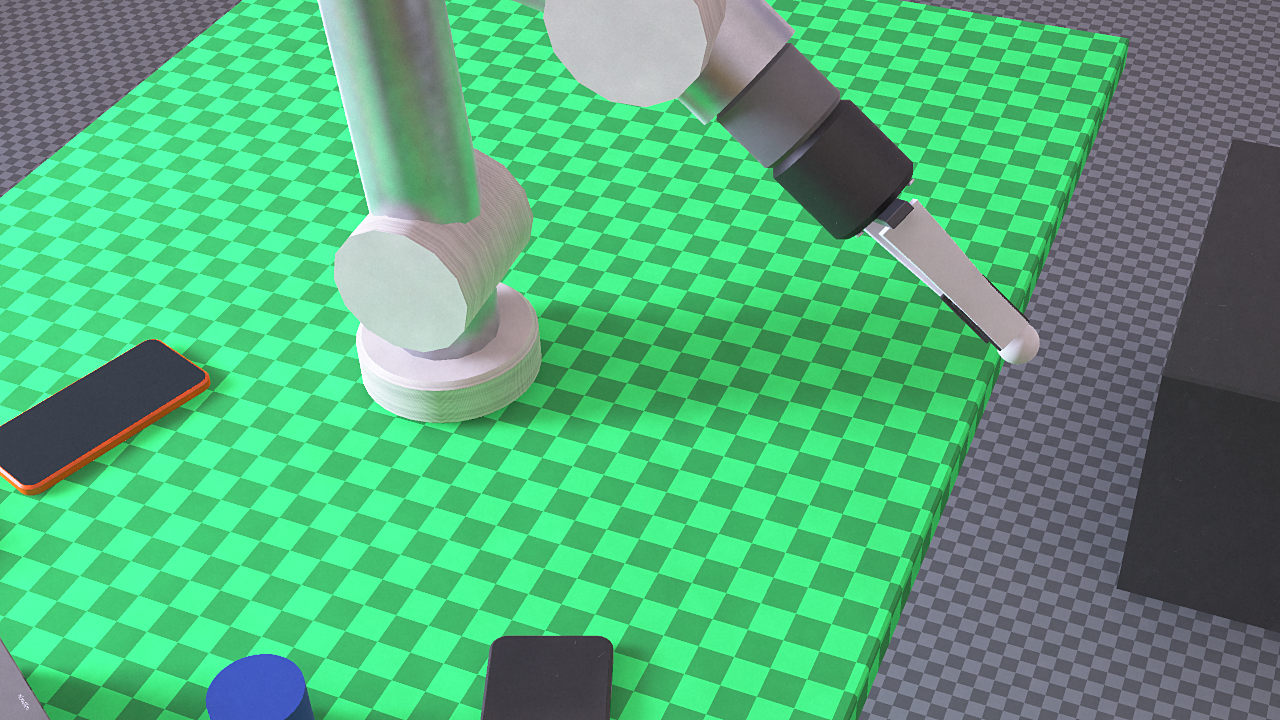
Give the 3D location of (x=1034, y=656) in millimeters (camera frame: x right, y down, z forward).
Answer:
(471, 354, 2024)

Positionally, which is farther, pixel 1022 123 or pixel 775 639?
pixel 1022 123

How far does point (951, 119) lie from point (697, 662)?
1.920ft

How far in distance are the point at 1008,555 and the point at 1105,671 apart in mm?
207

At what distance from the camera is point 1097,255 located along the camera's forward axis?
2.623 m

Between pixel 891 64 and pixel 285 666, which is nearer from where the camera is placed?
pixel 285 666

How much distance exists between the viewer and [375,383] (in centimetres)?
108.6

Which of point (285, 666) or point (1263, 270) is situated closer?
point (285, 666)

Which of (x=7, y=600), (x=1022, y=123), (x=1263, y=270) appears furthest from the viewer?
(x=1263, y=270)

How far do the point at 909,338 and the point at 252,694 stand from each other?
0.500 metres

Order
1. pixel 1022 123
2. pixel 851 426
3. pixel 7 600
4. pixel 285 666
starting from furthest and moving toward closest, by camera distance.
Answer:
pixel 1022 123 → pixel 851 426 → pixel 7 600 → pixel 285 666

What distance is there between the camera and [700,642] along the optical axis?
941 mm

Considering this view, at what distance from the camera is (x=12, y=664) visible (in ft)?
2.792

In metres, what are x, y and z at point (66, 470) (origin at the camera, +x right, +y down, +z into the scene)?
(-0.358, 0.069, 1.057)

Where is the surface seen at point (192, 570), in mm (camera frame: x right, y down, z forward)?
(-263, 124, 997)

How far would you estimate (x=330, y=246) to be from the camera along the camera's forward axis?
1240 millimetres

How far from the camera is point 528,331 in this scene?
1.101 m

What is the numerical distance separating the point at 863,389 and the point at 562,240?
10.47 inches

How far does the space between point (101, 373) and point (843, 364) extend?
0.492 meters

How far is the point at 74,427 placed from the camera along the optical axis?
108.5cm

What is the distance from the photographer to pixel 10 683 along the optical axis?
2.761 feet

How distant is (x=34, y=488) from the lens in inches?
41.16

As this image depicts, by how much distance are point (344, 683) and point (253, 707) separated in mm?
73
